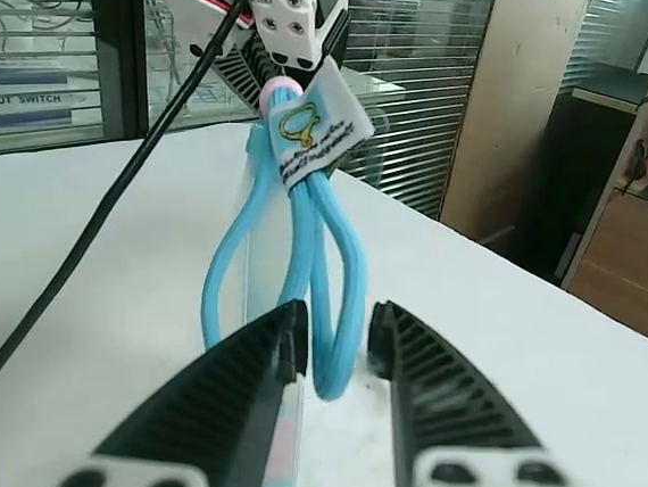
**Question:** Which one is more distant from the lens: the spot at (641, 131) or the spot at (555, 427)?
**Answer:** the spot at (641, 131)

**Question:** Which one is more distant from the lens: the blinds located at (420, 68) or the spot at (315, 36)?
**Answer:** the blinds located at (420, 68)

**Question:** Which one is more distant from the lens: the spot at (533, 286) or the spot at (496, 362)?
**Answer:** the spot at (533, 286)

